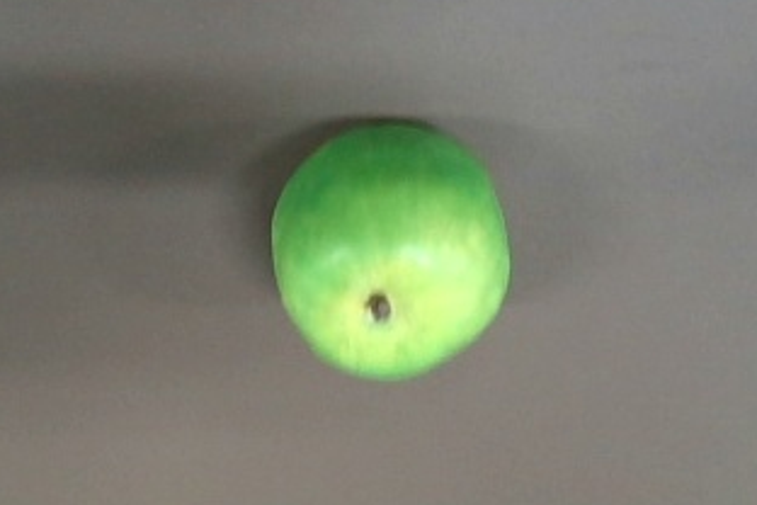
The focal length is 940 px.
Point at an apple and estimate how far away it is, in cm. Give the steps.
Location: (391, 253)
Edges: (327, 144), (456, 353)
Span in pixels = sqrt((456 - 327)**2 + (353 - 144)**2) = 246 px
True span ~ 8.1 cm
Depth = focal length * true span / span in pixels = 940 * 8.1 / 246 = 31.0 cm
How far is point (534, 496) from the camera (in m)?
0.42
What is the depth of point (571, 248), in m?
0.36
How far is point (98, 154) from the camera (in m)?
0.34
